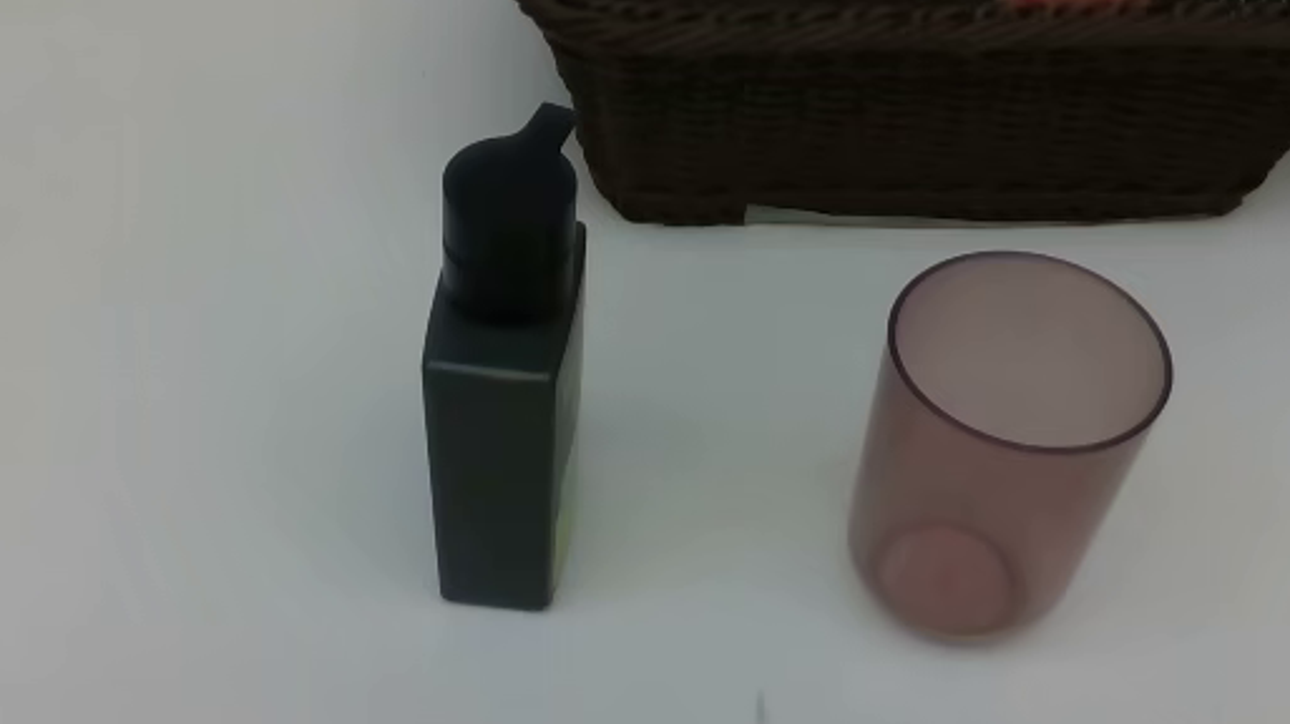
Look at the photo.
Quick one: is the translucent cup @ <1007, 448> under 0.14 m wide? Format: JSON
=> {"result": true}
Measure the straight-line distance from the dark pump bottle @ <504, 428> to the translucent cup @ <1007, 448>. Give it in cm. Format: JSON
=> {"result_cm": 12.0}
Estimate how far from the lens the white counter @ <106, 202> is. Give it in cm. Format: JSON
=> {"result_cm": 55.3}
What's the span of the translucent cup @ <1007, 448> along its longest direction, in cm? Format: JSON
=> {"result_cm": 11.0}
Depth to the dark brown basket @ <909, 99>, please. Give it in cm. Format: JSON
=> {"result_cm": 49.3}
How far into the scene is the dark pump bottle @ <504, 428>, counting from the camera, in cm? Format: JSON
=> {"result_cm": 37.7}
